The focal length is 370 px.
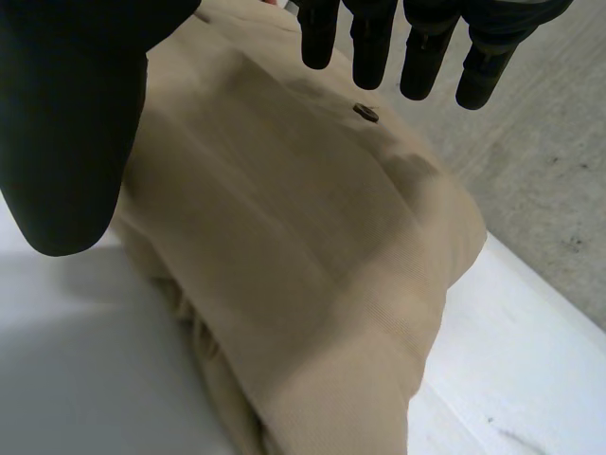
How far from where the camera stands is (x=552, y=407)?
0.764ft

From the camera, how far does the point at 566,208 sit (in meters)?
0.585

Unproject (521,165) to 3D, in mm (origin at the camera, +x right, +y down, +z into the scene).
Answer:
(371, -99, 619)

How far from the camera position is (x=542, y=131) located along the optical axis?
0.601 m

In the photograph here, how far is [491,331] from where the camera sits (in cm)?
27.2

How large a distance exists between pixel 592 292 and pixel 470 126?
0.330 meters

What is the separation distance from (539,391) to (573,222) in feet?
1.480

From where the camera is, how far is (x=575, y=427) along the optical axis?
230mm

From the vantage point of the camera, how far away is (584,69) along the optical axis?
1.858ft

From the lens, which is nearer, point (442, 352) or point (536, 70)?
point (442, 352)

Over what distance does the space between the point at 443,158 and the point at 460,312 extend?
49.0 cm

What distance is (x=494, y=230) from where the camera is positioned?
646 mm

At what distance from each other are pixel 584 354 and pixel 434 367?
0.293 meters

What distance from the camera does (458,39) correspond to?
669 mm

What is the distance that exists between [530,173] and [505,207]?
66 millimetres

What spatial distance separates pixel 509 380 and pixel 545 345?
0.128 metres

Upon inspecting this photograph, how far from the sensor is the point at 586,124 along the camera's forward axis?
0.567m

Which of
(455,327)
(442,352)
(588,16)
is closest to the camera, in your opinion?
(442,352)

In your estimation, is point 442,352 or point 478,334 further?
point 478,334

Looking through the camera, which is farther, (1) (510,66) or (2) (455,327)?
(1) (510,66)

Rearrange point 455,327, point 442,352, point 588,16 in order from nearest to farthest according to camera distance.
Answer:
point 442,352
point 455,327
point 588,16

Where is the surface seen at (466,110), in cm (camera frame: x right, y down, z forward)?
(29.9, -20.5, 66.6)

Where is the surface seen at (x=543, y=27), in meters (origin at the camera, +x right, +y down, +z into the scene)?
(0.393, -0.318, 0.595)
